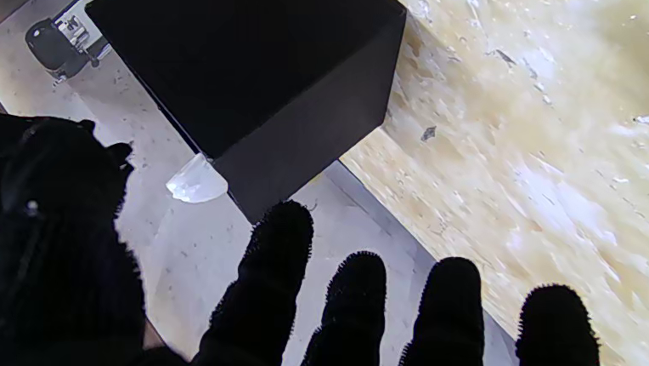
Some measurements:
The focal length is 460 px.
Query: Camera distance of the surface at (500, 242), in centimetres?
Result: It's roughly 39.2 centimetres from the lens.
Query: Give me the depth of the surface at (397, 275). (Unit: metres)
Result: 0.606 metres or so.
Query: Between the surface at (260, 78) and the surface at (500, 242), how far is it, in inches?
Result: I get 9.6 inches.
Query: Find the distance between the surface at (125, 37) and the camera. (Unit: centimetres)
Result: Looks like 27.9 centimetres.
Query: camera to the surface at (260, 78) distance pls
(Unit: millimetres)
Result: 268 millimetres from the camera.
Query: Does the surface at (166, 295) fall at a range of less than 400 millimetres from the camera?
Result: Nope.
